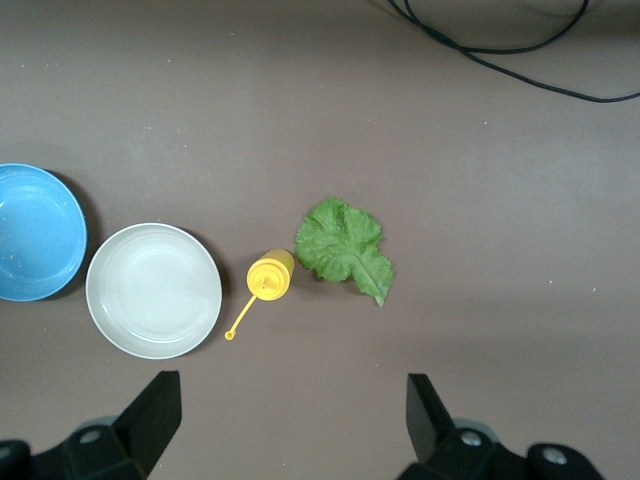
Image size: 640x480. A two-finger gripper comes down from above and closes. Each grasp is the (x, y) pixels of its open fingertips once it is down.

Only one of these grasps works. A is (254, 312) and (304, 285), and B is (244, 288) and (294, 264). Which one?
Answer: B

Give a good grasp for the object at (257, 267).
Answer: [[242, 293], [293, 266]]

